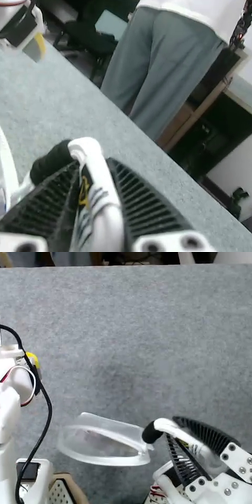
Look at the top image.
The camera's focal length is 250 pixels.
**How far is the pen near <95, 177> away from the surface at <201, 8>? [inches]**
30.8in.

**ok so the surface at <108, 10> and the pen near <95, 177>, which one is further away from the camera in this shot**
The surface at <108, 10>.

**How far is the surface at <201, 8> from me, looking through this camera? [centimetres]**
75.6cm.

